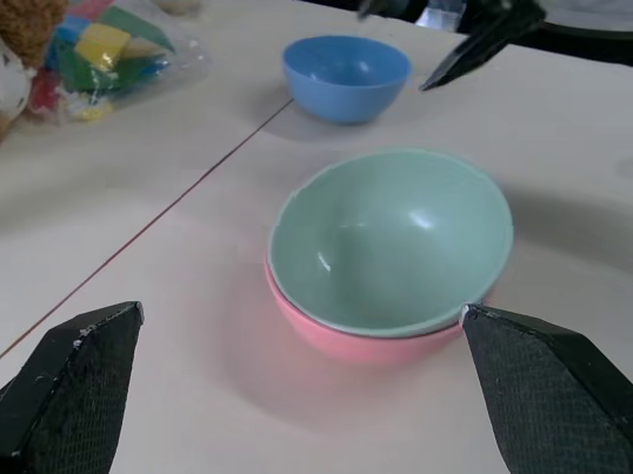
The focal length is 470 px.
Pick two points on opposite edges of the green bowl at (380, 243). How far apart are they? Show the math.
Physical size: about 12.5 cm
Edges: (270, 243), (511, 243)
Size in the image = 511 - 270 = 241 px
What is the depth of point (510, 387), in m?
0.082
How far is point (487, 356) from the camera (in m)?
0.090
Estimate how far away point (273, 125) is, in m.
0.448
